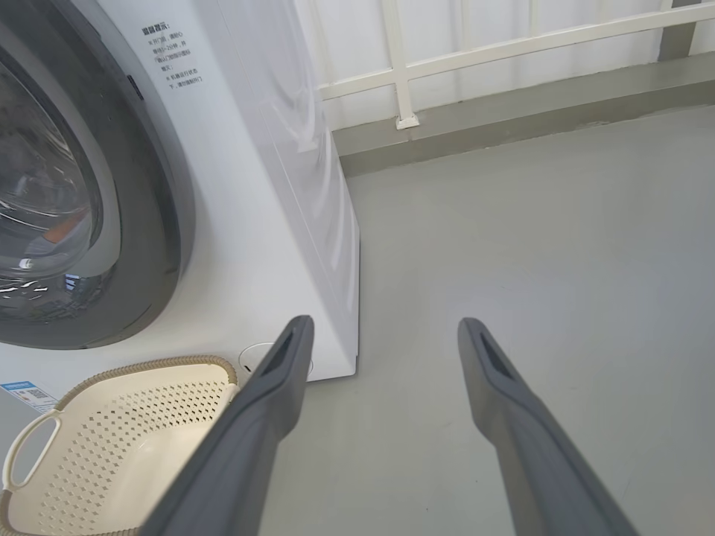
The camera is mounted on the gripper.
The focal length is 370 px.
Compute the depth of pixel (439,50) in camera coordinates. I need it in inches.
38.0 inches

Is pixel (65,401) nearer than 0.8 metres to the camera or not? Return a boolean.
true

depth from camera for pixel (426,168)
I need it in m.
1.035 metres

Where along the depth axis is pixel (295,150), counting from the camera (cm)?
43.1 centimetres

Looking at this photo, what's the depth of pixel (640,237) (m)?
0.587 metres

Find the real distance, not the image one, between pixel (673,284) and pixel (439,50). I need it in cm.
80.7 centimetres

